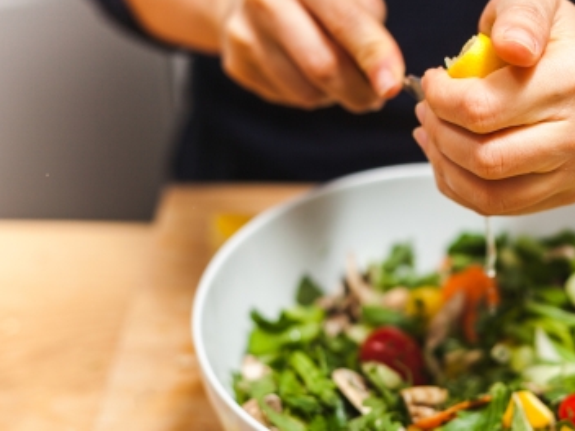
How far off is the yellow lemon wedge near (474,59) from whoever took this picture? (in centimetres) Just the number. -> 56.8
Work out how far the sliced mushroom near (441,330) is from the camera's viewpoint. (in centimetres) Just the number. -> 74.0
